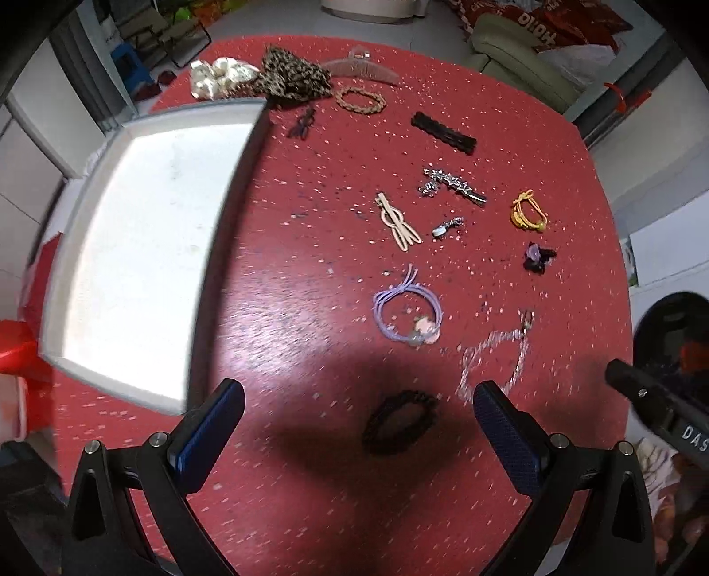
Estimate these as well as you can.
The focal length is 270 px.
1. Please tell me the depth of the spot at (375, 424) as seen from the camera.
19.5 centimeters
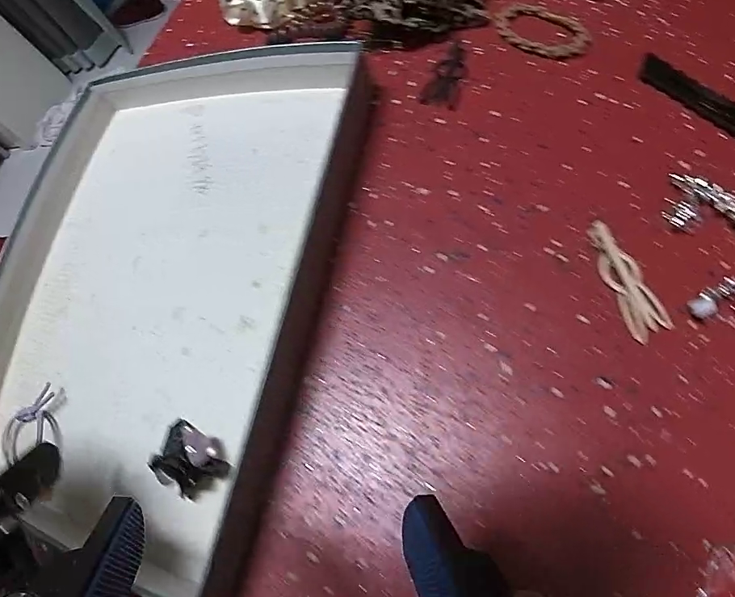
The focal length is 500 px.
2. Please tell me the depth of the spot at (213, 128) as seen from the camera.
29.0 centimeters
